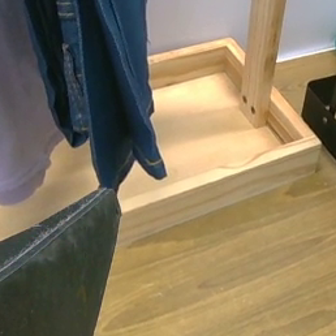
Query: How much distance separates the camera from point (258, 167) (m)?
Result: Around 0.555 m.
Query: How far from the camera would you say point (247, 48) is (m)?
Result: Roughly 0.608 m from the viewpoint.
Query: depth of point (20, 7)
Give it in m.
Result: 0.404 m.
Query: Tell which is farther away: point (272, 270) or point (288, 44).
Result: It's point (288, 44).
